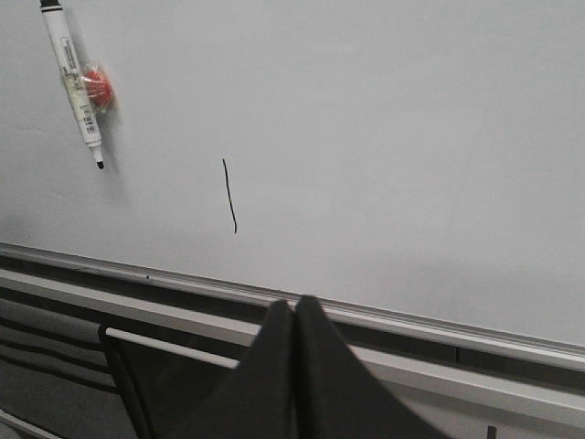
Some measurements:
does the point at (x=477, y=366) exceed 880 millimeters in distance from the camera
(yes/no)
no

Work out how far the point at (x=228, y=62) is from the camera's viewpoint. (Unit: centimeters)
32.4 centimeters

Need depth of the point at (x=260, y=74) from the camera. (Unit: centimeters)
31.7 centimeters

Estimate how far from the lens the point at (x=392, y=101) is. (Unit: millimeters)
288 millimeters

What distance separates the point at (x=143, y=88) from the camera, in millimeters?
366 millimeters

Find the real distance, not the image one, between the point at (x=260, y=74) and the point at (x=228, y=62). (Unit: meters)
0.027 meters

